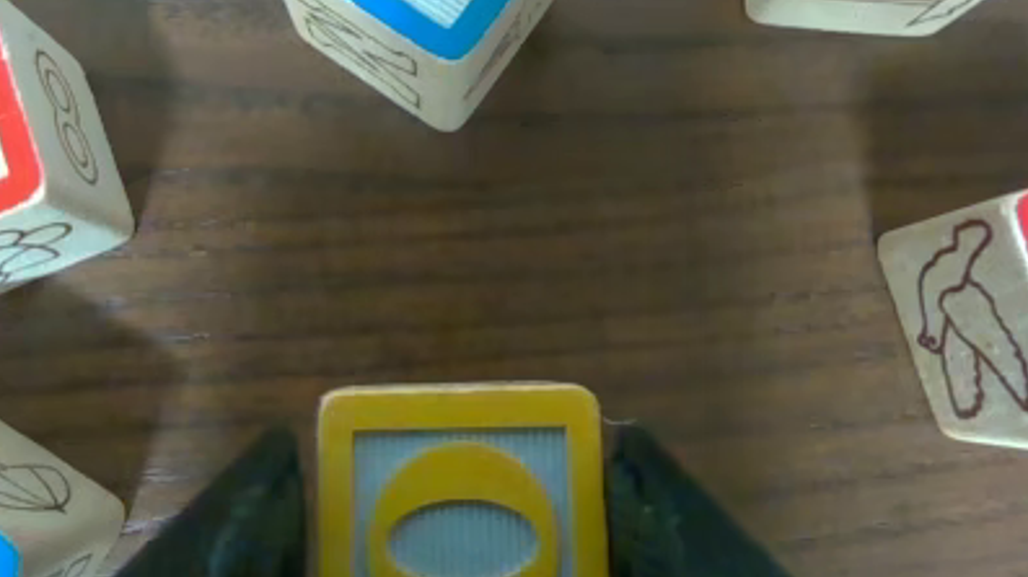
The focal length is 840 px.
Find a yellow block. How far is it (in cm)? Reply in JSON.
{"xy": [457, 425], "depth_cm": 9.2}
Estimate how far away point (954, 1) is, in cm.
11.9
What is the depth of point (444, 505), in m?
0.089
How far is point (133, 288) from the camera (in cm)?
12.2
